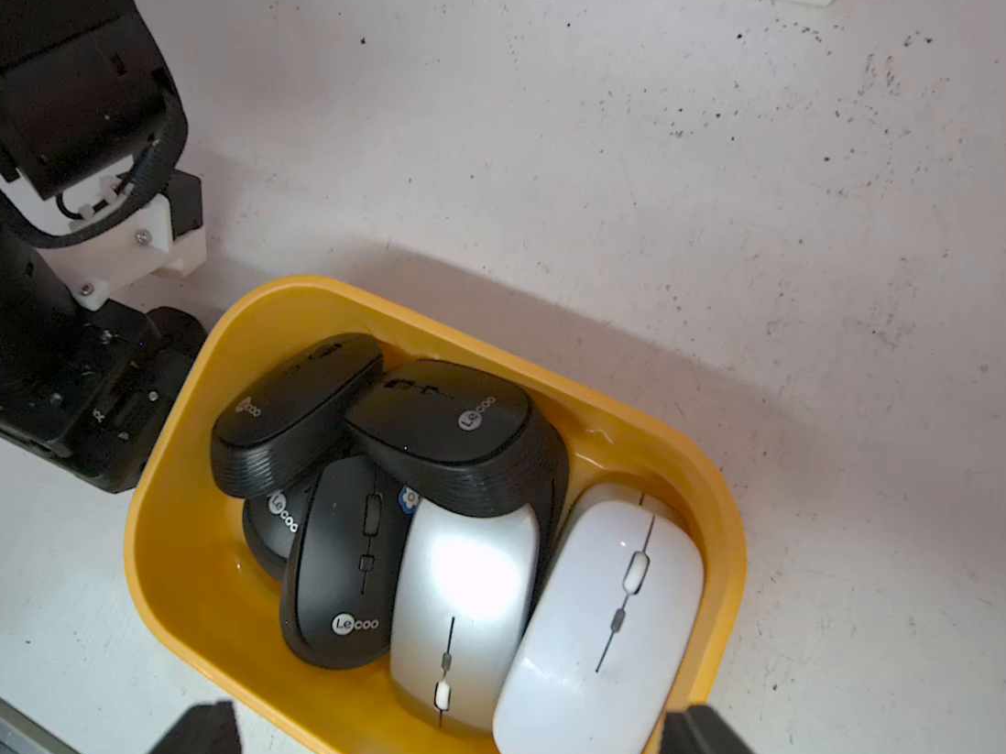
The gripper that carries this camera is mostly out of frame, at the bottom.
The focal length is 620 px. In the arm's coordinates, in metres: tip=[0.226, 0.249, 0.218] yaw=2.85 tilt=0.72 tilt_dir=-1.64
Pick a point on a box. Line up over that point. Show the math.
Box: pixel (203, 415)
Spot straight below the gripper: (543, 624)
Offset right in the image ≈ -0.161 m
Offset up in the image ≈ 0.084 m
Image right, in the arm's axes = (cos(yaw), sin(yaw)) = (cos(2.85), sin(2.85)) = (-0.958, 0.287)
Image up, in the arm's axes = (-sin(yaw), cos(yaw)) = (-0.287, -0.958)
Move = offset right · image right + offset up · image up = -0.161 · (-0.958, 0.287) + 0.084 · (-0.287, -0.958) = (0.130, -0.127) m
Target = tip + move = (0.226, 0.249) + (0.130, -0.127) = (0.356, 0.122) m
Length of the move = √(0.130² + (-0.127)²) = 0.182 m
Lined up before the move (within 0.02 m)? 0.182 ≥ 0.02, so no
